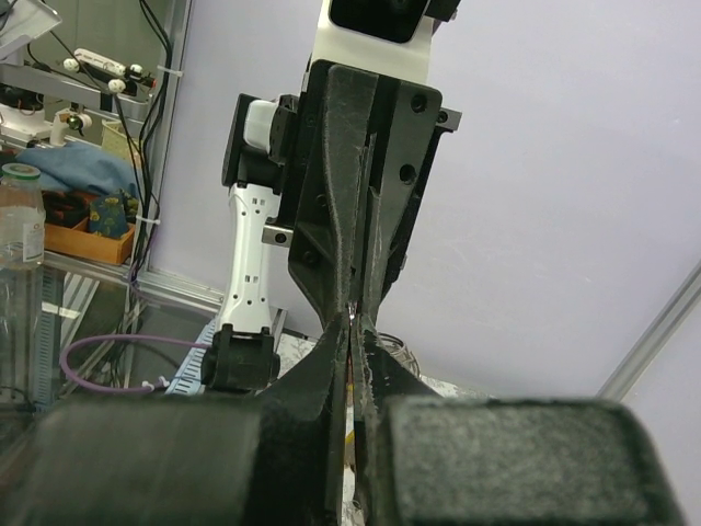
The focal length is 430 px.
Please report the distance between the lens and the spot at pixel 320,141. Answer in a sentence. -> The depth of the spot at pixel 320,141 is 198 millimeters.
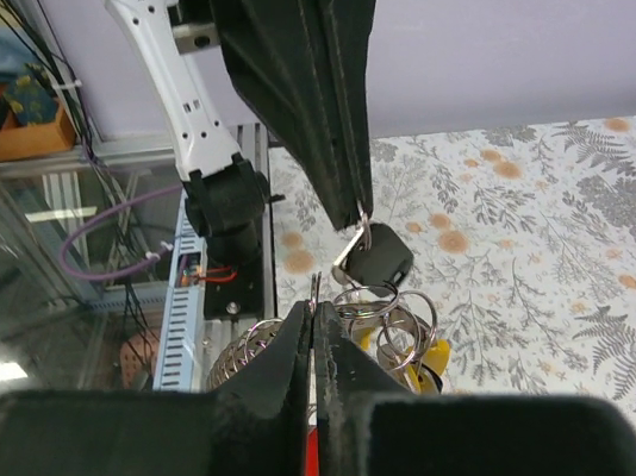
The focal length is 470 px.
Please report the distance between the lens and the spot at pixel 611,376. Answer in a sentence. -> The depth of the spot at pixel 611,376 is 469 millimeters.
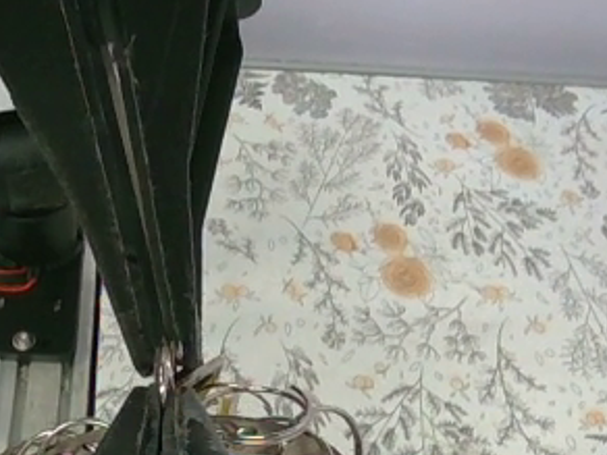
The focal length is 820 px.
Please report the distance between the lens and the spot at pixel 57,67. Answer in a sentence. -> The depth of the spot at pixel 57,67 is 130 millimeters.
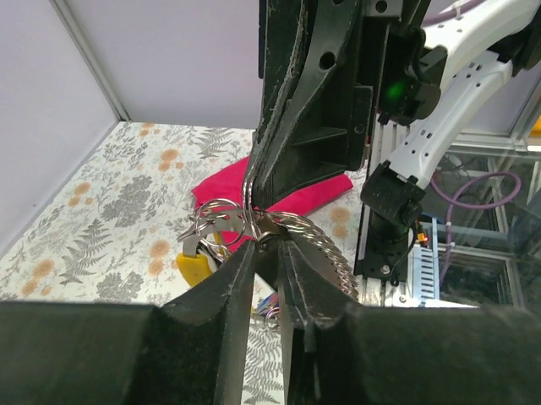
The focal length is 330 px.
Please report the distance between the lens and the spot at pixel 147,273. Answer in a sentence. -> The depth of the spot at pixel 147,273 is 605 millimeters.
